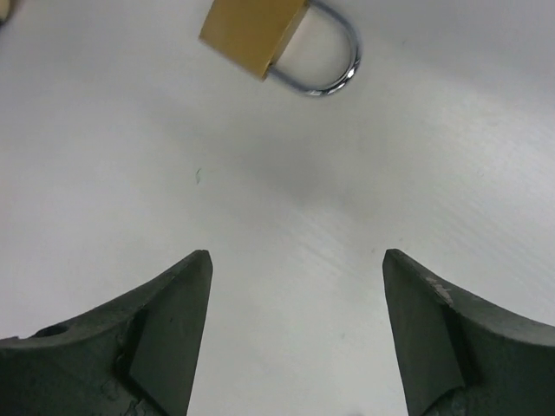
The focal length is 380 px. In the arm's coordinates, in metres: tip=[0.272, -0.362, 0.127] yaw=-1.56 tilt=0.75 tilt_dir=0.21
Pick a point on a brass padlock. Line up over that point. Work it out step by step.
Brass padlock: pixel (249, 28)
Going straight down, the gripper lands at: (330, 210)
Offset right in the picture ≈ -0.049 m
Offset up in the picture ≈ 0.118 m
Picture right, in the arm's axes = (cos(yaw), sin(yaw)) = (cos(-1.56), sin(-1.56)) = (0.011, -1.000)
Picture up, in the arm's axes = (-sin(yaw), cos(yaw)) = (1.000, 0.011)
Move = offset right × picture right + offset up × picture up = -0.049 × (0.011, -1.000) + 0.118 × (1.000, 0.011) = (0.117, 0.050) m
New position = tip + move = (0.272, -0.362) + (0.117, 0.050) = (0.389, -0.312) m
Distance to move = √(0.117² + 0.050²) = 0.127 m
Lined up to begin with (within 0.02 m)? 0.127 ≥ 0.02, so no
